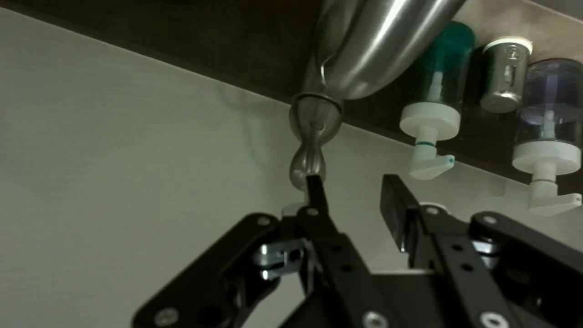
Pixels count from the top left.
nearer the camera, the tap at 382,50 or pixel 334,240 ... pixel 334,240
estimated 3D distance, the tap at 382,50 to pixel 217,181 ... 11.7 inches
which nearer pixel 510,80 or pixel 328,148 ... pixel 510,80
